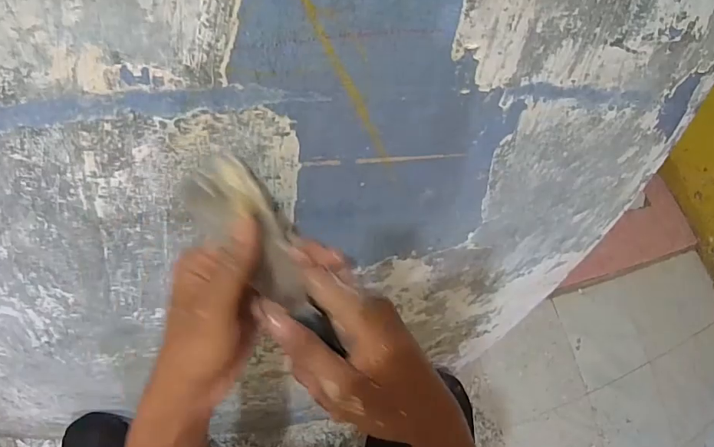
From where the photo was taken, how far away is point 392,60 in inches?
9.33

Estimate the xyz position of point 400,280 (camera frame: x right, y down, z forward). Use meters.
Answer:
(0.044, 0.054, 0.456)

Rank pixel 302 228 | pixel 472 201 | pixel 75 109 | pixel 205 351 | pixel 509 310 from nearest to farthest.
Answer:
pixel 75 109
pixel 205 351
pixel 302 228
pixel 472 201
pixel 509 310

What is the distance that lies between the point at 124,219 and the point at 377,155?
16.9 cm

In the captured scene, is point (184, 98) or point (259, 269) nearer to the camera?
point (184, 98)

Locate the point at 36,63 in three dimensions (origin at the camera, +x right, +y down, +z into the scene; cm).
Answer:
(-14.3, -7.4, 17.0)

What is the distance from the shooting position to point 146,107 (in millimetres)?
215

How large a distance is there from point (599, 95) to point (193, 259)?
12.21 inches

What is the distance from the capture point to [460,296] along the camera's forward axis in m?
0.54

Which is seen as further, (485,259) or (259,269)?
(485,259)

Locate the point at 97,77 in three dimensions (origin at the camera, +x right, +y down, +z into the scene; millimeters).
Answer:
(-119, -69, 190)

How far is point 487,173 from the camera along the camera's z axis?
35.2cm

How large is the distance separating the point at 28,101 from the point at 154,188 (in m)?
0.10

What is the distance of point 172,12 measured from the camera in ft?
0.58

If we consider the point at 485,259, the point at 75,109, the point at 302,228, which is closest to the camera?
the point at 75,109

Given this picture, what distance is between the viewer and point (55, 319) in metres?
0.36

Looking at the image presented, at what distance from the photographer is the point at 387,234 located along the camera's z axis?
1.254 feet

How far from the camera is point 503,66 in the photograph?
26.5 centimetres

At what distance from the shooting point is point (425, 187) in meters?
0.34

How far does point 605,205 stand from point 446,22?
0.34m

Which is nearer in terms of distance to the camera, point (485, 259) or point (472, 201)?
point (472, 201)

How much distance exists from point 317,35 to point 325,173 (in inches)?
4.12

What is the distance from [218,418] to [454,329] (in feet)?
1.39
